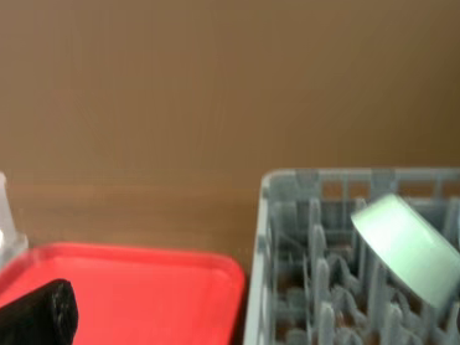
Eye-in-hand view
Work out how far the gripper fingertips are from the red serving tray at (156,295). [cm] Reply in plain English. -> The gap between the jaw tips and the red serving tray is about 40cm.
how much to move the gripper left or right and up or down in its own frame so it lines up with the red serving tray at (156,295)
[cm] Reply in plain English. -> The sideways and vertical offset from the gripper's axis to the red serving tray at (156,295) is 13cm left and 27cm down.
